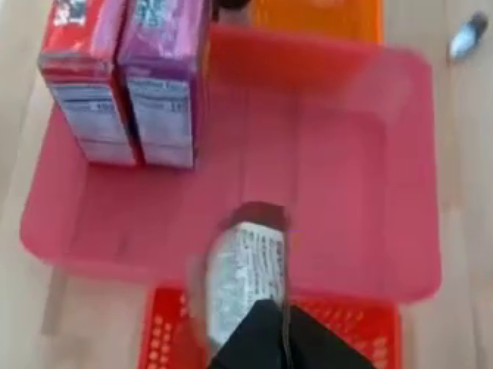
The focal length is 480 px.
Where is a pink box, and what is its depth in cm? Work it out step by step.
Pixel: (165, 62)
Endpoints: (118, 63), (200, 71)
Size in pixels = √((200 - 118)² + (71 - 63)²) = 82 px
Physical size ≈ 4.4 cm
Depth = focal length × physical size / size in pixels = 480 × 4.4 / 82 = 25.8 cm
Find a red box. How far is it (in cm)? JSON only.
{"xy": [86, 62], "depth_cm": 25.2}
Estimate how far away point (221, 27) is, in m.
0.337
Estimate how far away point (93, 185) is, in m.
0.360
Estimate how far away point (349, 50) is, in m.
0.341
